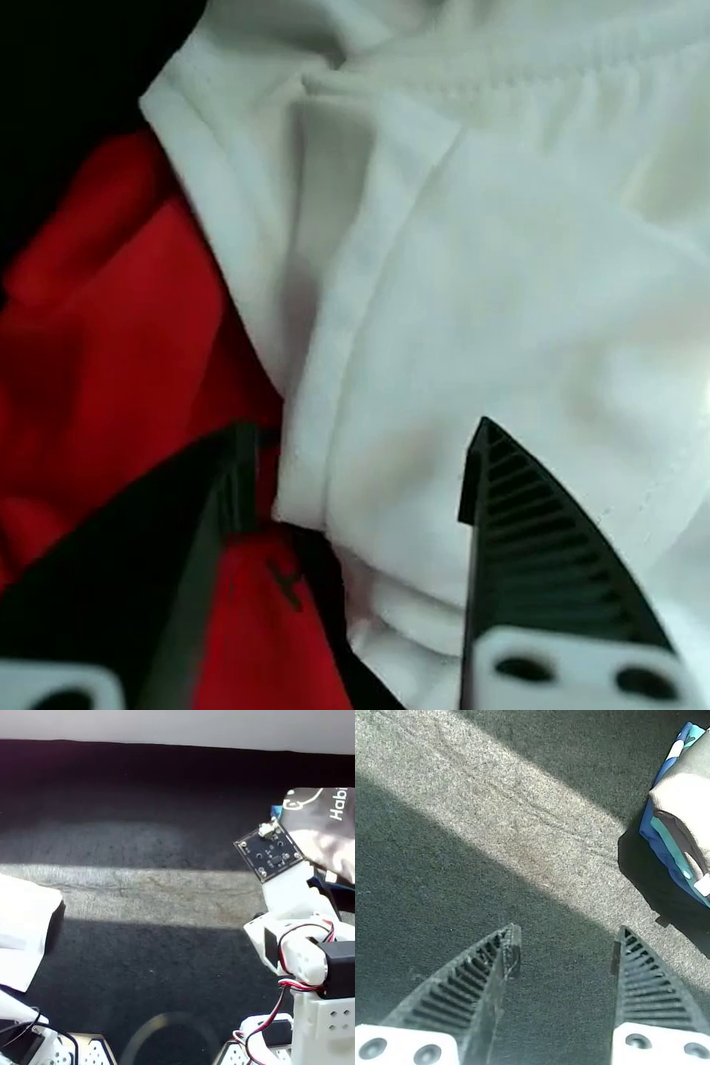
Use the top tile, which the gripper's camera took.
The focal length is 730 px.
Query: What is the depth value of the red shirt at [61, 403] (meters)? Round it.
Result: About 0.15 m
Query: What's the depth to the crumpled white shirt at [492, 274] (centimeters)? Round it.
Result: About 15 cm
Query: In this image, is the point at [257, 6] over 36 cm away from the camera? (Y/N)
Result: N
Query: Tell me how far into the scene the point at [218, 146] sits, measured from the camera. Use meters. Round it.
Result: About 0.15 m
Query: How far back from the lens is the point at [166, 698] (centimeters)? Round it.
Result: About 9 cm
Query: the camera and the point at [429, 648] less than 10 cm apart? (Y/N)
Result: N
